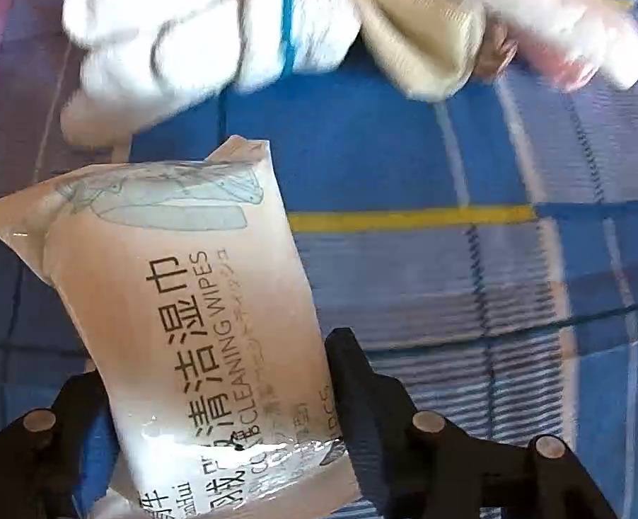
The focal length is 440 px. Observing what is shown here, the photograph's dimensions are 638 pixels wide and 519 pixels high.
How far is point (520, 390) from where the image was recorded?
168 millimetres

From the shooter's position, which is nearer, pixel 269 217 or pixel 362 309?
pixel 269 217

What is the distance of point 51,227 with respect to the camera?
3.52 inches

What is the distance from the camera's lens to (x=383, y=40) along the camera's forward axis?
176mm

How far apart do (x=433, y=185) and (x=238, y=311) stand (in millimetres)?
123

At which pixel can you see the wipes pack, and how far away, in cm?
(186,321), 9.2 cm

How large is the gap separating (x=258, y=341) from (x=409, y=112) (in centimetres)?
14.5

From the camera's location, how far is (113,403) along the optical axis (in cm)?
8.4

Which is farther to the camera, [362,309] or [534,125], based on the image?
[534,125]

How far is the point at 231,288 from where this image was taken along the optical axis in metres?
0.097

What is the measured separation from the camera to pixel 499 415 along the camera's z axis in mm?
164

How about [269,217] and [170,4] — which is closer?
[269,217]

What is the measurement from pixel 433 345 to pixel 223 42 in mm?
146

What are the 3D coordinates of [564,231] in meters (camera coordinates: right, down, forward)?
(0.122, -0.011, 0.190)

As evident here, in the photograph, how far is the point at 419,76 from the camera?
0.600 feet

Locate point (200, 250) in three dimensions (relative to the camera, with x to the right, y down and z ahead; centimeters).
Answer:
(-2.7, -0.2, 9.6)

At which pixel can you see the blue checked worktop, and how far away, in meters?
(525, 293), 0.179 meters

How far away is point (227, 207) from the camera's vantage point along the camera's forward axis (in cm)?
10.1

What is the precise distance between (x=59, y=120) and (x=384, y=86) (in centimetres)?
16.2
